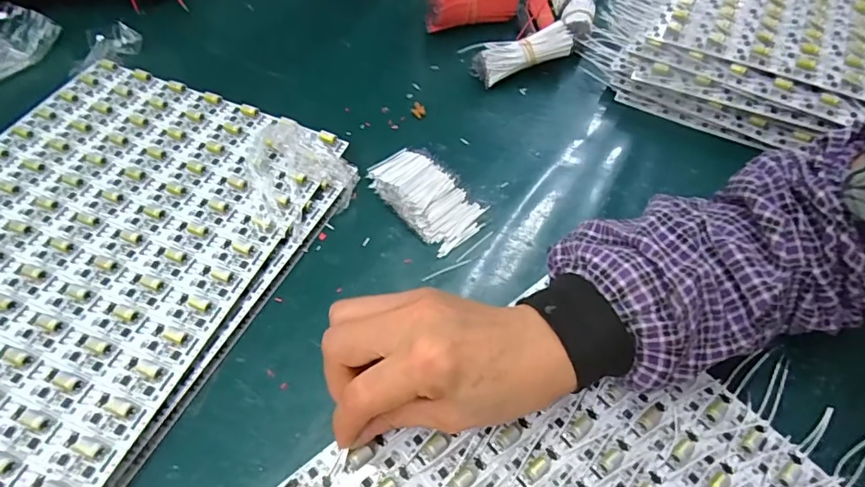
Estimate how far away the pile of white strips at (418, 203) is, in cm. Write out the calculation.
Edge pixels: (389, 156), (469, 239)
True size ≈ 8.7 cm
Size in the image = sqrt((469 - 389)^2 + (239 - 156)^2) = 115 px
Focal length ≈ 510 px
Depth = focal length * true size / size in the image = 510 * 8.7 / 115 = 38.6 cm
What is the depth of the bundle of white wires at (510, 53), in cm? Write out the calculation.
Edge pixels: (472, 69), (568, 30)
True size ≈ 9.6 cm
Size in the image = sqrt((568 - 472)^2 + (69 - 30)^2) = 104 px
Depth = focal length * true size / size in the image = 510 * 9.6 / 104 = 47.1 cm
